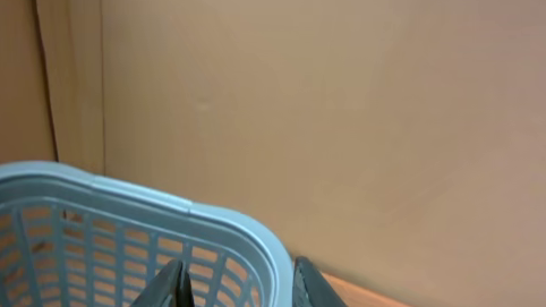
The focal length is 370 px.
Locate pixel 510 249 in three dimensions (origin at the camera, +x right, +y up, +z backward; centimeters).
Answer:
(35.0, -14.3, -57.6)

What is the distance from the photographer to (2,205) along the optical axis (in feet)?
1.07

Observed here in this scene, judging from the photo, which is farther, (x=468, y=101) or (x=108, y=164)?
(x=108, y=164)

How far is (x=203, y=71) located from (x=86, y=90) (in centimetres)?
19.8

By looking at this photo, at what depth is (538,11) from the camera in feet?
1.37

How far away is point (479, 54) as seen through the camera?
0.46 meters

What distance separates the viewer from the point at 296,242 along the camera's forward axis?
68.6cm

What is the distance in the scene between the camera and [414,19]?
45.2 centimetres

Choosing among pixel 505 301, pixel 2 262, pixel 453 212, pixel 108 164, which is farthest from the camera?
pixel 108 164

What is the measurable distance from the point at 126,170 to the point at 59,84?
25.0 cm

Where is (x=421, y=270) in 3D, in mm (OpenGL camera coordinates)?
(247, -194, -638)

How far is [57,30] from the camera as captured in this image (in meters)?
0.48

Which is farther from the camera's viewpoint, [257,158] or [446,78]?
[257,158]

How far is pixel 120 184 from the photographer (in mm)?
352

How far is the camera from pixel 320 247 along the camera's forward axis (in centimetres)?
67.5

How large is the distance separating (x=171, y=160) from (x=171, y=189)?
0.228 ft

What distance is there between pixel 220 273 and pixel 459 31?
38.6cm

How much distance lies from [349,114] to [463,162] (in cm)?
16.8

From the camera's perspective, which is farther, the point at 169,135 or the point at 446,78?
the point at 169,135

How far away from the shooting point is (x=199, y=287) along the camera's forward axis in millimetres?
390

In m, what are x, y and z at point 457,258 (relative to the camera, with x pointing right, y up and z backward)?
(0.290, -0.167, -0.609)

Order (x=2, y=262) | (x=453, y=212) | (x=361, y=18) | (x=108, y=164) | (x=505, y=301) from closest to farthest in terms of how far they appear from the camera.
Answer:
(x=2, y=262) < (x=361, y=18) < (x=453, y=212) < (x=505, y=301) < (x=108, y=164)
